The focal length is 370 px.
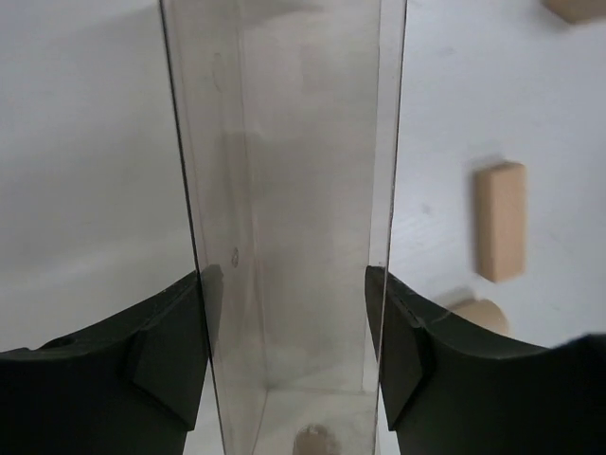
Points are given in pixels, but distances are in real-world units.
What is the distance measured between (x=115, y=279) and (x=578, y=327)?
36.0 centimetres

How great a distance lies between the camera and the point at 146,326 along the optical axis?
0.09 meters

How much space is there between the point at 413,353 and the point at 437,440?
1.8 centimetres

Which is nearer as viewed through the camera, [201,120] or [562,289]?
[201,120]

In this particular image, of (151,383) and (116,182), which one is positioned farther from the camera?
(116,182)

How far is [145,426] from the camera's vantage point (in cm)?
8.3

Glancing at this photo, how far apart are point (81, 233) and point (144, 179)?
0.126 feet

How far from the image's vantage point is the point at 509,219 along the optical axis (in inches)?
9.27

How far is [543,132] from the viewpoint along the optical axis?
240 mm

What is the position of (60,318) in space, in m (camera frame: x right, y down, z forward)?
(-0.120, 0.042, 0.180)

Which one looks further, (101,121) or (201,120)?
(101,121)

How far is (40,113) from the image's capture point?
0.15 metres

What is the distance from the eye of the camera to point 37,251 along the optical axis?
0.17 metres

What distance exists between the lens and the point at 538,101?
0.760 feet

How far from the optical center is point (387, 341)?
0.368 ft

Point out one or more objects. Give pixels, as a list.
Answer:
- clear box (284,142)

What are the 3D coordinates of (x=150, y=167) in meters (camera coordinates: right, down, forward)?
(-0.073, -0.031, 0.172)

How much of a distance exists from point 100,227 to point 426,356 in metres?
0.16
